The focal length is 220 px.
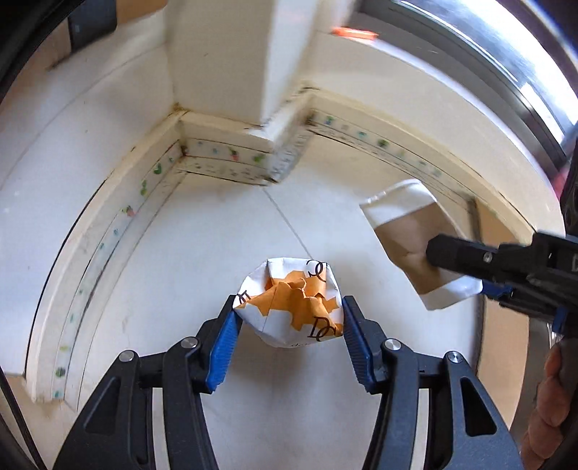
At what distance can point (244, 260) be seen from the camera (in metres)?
0.138

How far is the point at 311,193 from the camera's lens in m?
0.168

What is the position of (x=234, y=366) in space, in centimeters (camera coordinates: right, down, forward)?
(-3.1, 6.9, 11.1)

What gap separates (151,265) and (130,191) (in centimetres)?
7.1

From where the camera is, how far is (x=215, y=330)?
0.277 ft

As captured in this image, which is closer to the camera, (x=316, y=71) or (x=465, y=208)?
(x=316, y=71)

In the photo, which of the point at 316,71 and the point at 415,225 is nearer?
the point at 415,225

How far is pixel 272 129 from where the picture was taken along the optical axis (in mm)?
147

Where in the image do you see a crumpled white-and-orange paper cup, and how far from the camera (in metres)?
(293, 307), 0.100 metres

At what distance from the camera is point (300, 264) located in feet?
0.386

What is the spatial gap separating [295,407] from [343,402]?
30 mm

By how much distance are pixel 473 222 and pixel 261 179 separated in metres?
0.227

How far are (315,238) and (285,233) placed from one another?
2.1cm

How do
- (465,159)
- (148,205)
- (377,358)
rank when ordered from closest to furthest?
(377,358) → (148,205) → (465,159)

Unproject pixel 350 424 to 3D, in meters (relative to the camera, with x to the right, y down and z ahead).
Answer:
(0.039, 0.112, 0.102)

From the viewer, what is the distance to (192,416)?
4.2 cm

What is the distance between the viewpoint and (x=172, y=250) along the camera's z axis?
13.3cm

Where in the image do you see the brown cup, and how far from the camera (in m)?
[405, 231], 0.106 m

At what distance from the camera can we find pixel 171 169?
0.159 meters
